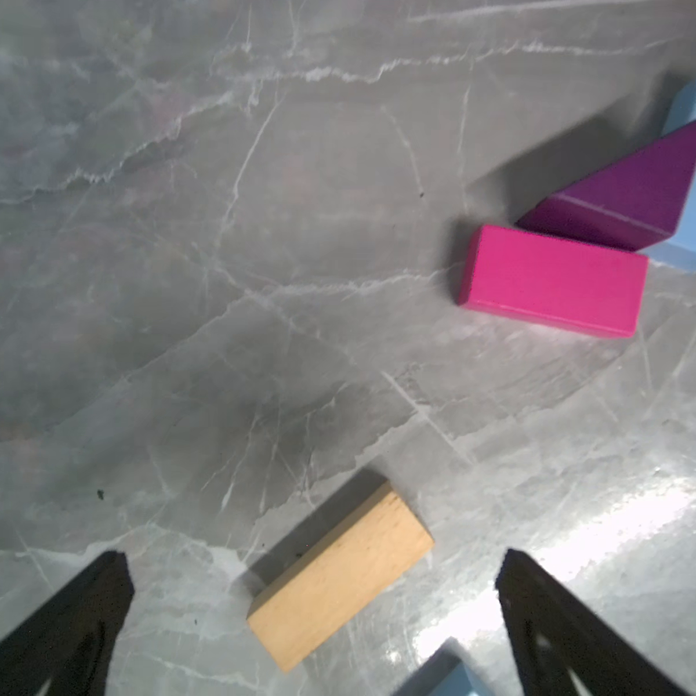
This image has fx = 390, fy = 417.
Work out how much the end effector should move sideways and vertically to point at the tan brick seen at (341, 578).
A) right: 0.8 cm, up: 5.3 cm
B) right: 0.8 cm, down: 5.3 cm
B)
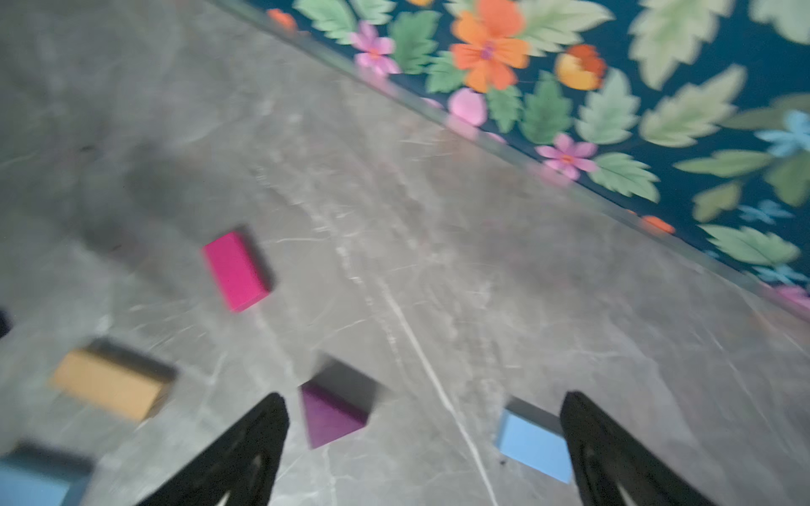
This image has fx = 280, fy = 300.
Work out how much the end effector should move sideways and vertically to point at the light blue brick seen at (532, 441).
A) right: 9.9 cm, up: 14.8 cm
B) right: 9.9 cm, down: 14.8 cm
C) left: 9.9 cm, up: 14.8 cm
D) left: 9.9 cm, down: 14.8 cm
B)
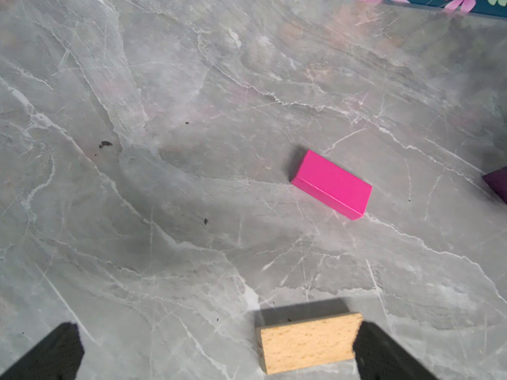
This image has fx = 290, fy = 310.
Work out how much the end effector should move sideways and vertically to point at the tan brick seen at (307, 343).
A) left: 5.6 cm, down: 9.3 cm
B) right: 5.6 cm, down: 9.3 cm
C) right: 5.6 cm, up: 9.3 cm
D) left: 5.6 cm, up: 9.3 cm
B)
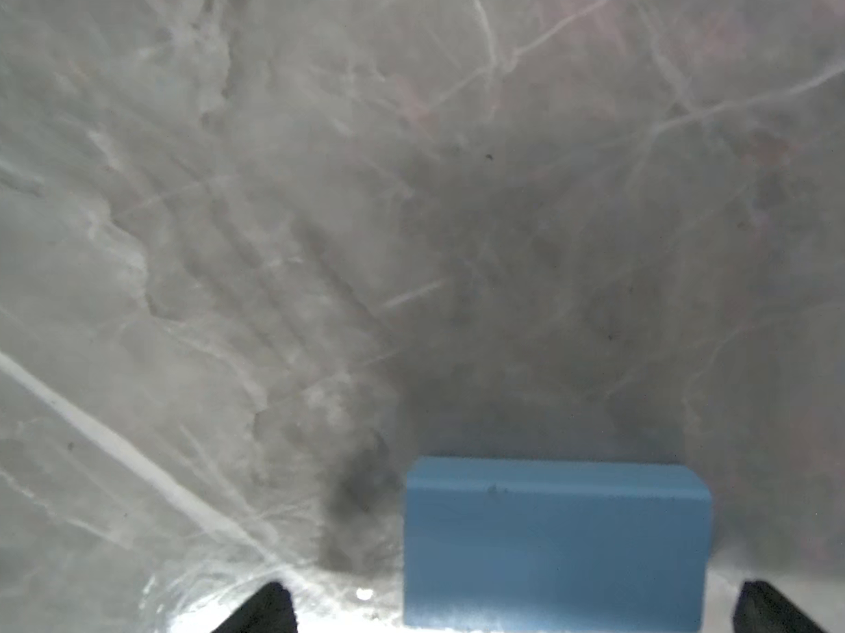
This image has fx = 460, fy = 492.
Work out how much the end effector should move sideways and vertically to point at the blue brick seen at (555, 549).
right: 1.2 cm, up: 1.5 cm
